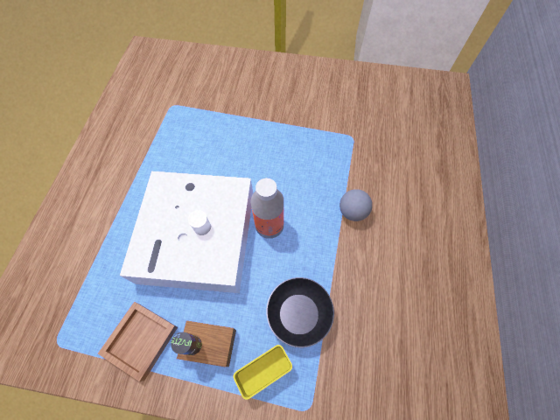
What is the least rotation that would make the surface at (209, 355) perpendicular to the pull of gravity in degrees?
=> 0 degrees
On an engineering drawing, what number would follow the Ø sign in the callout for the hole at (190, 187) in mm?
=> 17 millimetres
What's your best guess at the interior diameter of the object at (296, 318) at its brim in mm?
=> 99 millimetres
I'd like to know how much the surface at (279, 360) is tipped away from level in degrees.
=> 0 degrees
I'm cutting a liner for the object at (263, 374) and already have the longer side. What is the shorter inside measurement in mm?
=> 34 millimetres
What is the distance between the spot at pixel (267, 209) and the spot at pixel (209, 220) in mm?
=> 109 millimetres
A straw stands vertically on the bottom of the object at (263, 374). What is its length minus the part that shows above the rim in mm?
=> 36 millimetres
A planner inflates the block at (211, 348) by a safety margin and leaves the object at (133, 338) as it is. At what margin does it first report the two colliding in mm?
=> 20 millimetres
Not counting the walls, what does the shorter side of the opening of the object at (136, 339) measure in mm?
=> 61 millimetres
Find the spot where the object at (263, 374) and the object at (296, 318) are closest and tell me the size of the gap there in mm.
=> 5 millimetres
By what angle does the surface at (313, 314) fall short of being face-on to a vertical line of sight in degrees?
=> 1 degree
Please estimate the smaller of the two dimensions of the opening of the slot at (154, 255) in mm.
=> 11 millimetres
